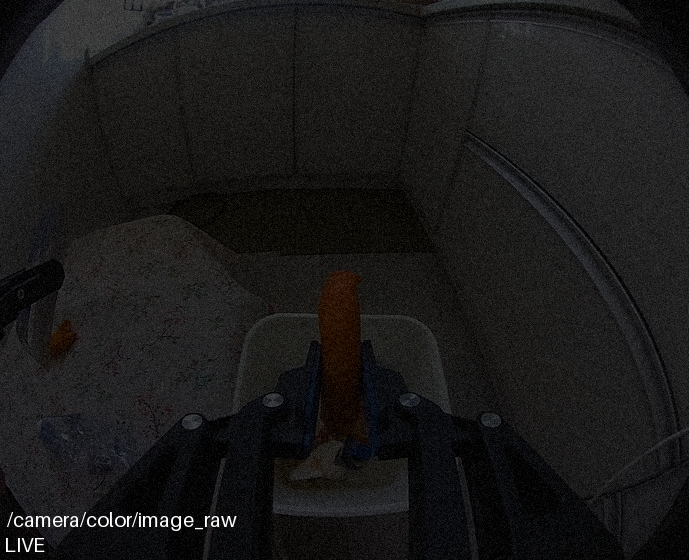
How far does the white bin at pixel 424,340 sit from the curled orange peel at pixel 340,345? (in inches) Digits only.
9.1
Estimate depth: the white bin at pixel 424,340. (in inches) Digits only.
12.0
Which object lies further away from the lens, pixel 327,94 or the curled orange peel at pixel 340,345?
pixel 327,94
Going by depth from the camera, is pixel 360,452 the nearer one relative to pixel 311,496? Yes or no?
No.
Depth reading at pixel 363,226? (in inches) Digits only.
34.3
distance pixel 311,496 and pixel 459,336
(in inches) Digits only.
19.5
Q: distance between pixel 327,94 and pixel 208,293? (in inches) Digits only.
29.8
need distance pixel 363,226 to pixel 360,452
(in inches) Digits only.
27.0
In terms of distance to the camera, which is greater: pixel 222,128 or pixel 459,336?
pixel 222,128
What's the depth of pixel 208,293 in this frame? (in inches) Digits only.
13.1
